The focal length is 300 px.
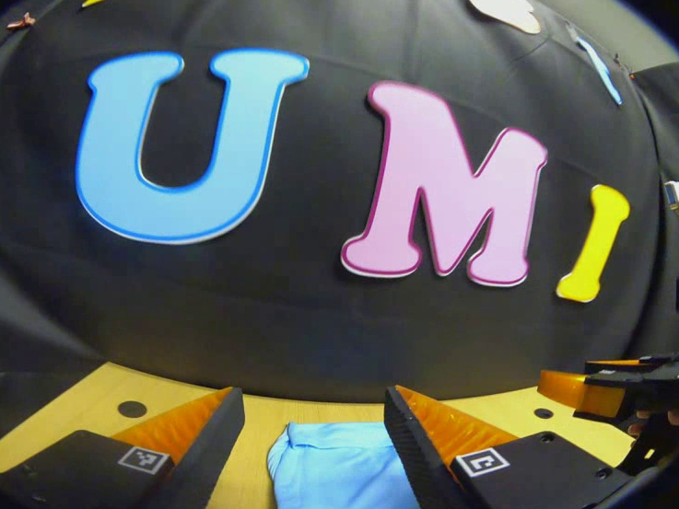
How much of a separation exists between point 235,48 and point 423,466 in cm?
49.5

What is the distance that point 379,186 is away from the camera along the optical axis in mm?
370

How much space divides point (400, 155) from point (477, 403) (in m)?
0.58

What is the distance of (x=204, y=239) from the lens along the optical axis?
34.6 centimetres

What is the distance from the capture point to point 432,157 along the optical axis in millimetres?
375

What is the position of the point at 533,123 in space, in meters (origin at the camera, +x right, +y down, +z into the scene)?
(0.349, -0.265, 0.395)

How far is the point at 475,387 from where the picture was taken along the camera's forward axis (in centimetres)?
51.9

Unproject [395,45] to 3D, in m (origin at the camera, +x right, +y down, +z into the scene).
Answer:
(0.090, -0.360, 0.337)

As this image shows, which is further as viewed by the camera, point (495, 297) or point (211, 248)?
point (495, 297)

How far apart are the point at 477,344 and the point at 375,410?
0.24 meters

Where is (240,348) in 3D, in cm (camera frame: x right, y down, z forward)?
(-14.8, 16.1, 41.3)

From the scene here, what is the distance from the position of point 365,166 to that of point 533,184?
0.30 metres

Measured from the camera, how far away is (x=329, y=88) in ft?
1.10

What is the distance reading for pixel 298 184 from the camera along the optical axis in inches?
13.93

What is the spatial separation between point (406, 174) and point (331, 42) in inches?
9.84

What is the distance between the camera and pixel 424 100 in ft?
1.17

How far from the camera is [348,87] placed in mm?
339

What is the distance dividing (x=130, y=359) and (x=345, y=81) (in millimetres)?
629

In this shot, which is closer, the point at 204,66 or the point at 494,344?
the point at 204,66

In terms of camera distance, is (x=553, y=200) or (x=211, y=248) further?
(x=553, y=200)

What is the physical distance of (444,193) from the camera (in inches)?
15.27
